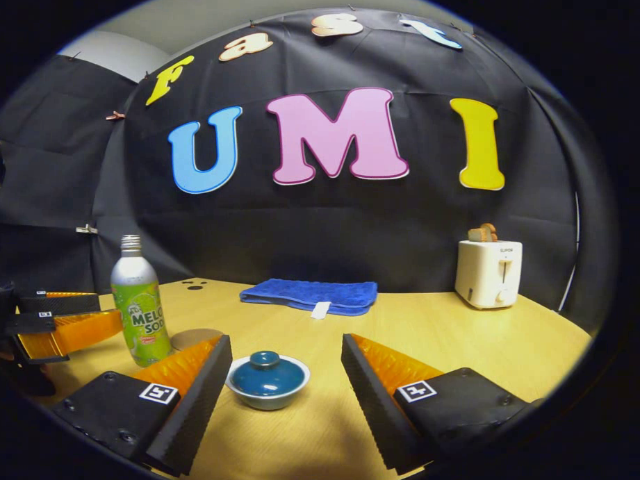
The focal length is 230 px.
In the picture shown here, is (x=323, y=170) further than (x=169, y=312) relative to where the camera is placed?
Yes

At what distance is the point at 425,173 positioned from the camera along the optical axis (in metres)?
0.530

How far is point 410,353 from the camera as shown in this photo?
28.0 centimetres

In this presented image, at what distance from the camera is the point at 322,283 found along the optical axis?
68.5 cm

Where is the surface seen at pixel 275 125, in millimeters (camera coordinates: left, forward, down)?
(127, 614, -416)

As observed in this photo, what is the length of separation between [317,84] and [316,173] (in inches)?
13.94

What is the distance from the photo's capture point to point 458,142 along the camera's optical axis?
47.3 cm

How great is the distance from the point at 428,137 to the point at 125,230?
4.386ft

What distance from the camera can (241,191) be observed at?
0.689 m

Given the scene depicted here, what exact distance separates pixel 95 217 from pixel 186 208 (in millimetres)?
640

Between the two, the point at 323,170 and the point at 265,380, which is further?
the point at 323,170

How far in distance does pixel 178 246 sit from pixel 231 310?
533mm

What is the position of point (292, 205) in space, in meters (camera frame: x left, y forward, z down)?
(0.080, 0.659, -0.119)

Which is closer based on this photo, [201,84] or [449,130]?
[449,130]

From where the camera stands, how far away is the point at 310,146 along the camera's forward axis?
1.969 ft

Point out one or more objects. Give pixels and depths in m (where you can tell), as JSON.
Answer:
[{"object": "blue lidded teacup", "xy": [267, 381], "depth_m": 0.152}, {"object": "bottle", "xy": [140, 303], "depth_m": 0.173}, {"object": "white toaster", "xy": [489, 273]}, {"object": "round brown coaster", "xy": [194, 337], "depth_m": 0.298}, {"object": "folded blue towel", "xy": [310, 295], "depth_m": 0.579}]

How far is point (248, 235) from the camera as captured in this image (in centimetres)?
72.0

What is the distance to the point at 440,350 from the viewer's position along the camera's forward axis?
0.267 meters
